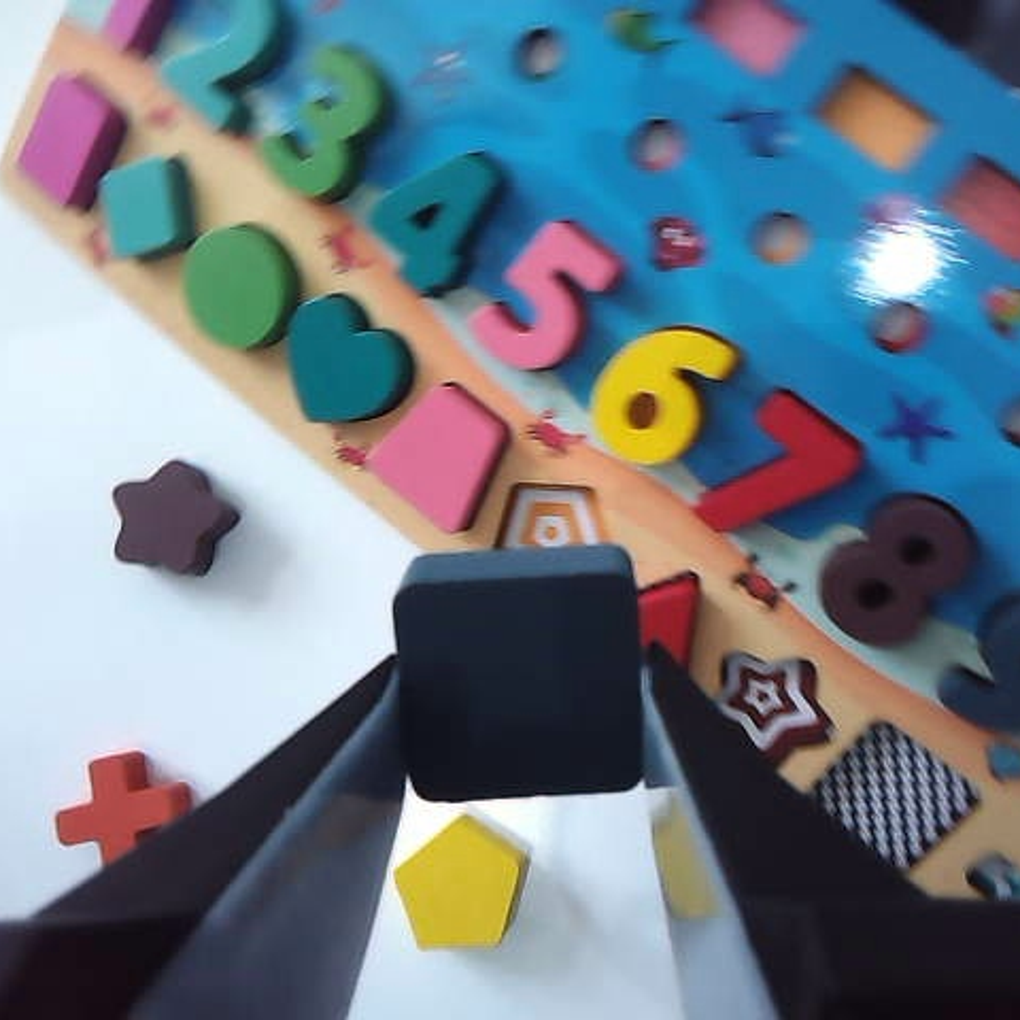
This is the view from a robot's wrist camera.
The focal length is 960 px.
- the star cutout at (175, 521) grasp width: 3.3 cm
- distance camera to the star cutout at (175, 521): 27.8 cm
